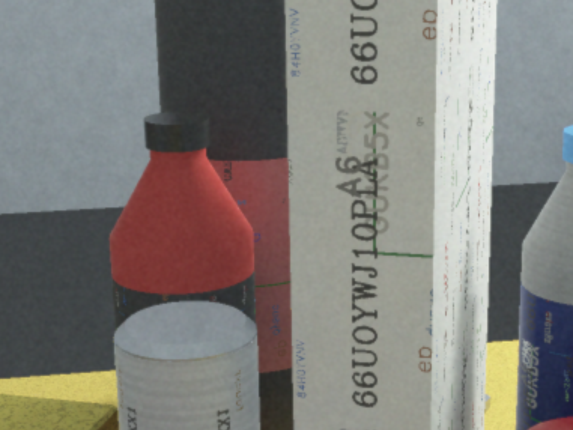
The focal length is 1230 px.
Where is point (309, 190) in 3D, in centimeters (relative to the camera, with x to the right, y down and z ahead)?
(0.8, -0.8, 41.5)

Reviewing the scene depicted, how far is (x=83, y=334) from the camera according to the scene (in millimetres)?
2906

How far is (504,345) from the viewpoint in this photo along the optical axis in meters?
0.78

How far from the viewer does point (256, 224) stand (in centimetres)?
62.8

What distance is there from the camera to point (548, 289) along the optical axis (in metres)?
0.55

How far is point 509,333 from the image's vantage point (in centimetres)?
284.3

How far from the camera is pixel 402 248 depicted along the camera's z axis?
1.353 feet

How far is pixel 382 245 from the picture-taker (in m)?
0.41

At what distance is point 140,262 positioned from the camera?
565mm

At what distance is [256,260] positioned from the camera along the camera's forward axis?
63.3 cm
